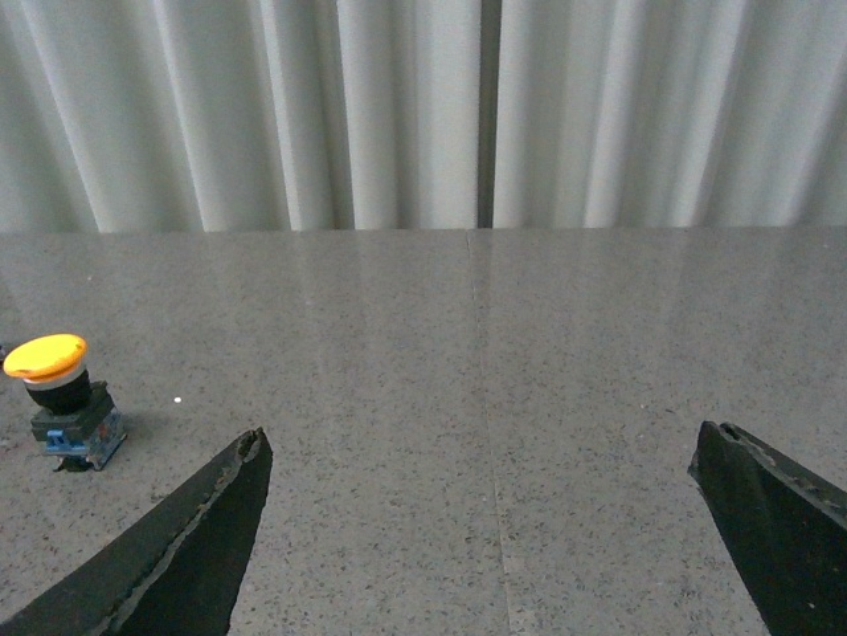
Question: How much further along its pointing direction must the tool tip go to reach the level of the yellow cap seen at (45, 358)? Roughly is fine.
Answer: Approx. 6 in

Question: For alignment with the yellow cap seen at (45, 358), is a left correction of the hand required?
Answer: Yep

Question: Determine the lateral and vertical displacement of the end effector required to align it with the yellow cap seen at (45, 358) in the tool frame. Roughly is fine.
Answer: 8 in left and 4 in down

